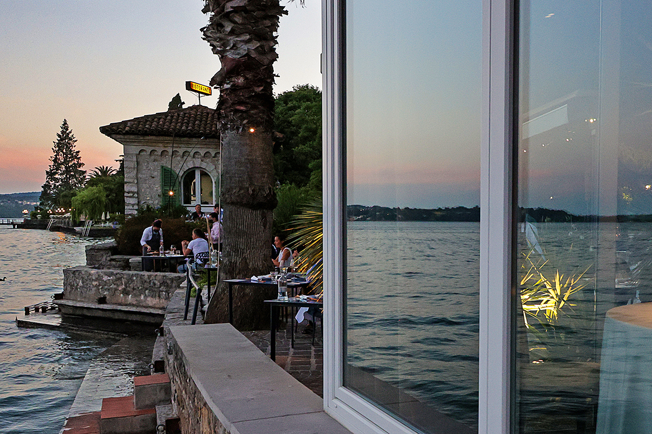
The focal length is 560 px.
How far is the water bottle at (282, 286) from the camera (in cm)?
537.9
